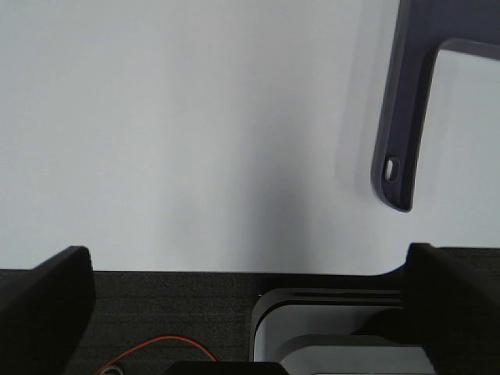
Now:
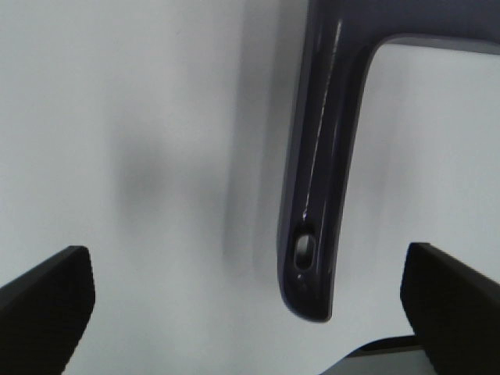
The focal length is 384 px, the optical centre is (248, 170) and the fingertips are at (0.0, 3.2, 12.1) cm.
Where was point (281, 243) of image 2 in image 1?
[378, 164]
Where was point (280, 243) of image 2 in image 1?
[376, 165]
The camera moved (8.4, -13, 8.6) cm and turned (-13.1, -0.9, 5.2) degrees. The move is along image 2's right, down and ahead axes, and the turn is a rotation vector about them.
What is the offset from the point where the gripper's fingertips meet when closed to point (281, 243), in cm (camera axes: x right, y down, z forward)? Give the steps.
Same point in image 1: (378, 164)
Lens distortion: small
Corrected for the turn = (378, 164) rotated by (13.1, 0.9, -5.2) degrees = (384, 61)
Disparity in y = 61 - 243 = -182 px
Pixels from centre = 61 - 170 = -109 px
Depth = (focal length * move down - pixels from centre * move ahead) / disparity = (384 * (-13) - (-109) * 8.6) / (-182) = (-4992 - (-937.4)) / (-182) = -4054.6 / (-182) = 22.3 cm
Right of the camera = (x - centre x) * depth / focal length = (281 - 248) * 22.3 / 384 = 1.9 cm
Down from the camera = (y - centre y) * depth / focal length = (243 - 170) * 22.3 / 384 = 4.2 cm
Offset = (right, down, depth) - fingertips = (1.9, 4.2, 22.3) - (0.0, 3.2, 12.1) = (1.9, 1.0, 10.2) cm
Is that point where the fingertips would close? no
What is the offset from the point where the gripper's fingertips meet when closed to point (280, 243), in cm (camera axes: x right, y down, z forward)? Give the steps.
Same point in image 1: (376, 165)
Lens distortion: small
Corrected for the turn = (376, 165) rotated by (13.1, 0.9, -5.2) degrees = (382, 63)
Disparity in y = 63 - 243 = -180 px
Pixels from centre = 63 - 170 = -107 px
Depth = (focal length * move down - pixels from centre * move ahead) / disparity = (384 * (-13) - (-107) * 8.6) / (-180) = (-4992 - (-920.2)) / (-180) = -4071.8 / (-180) = 22.6 cm
Right of the camera = (x - centre x) * depth / focal length = (280 - 248) * 22.6 / 384 = 1.9 cm
Down from the camera = (y - centre y) * depth / focal length = (243 - 170) * 22.6 / 384 = 4.3 cm
Offset = (right, down, depth) - fingertips = (1.9, 4.3, 22.6) - (0.0, 3.2, 12.1) = (1.9, 1.1, 10.5) cm
Is that point where the fingertips would close? no
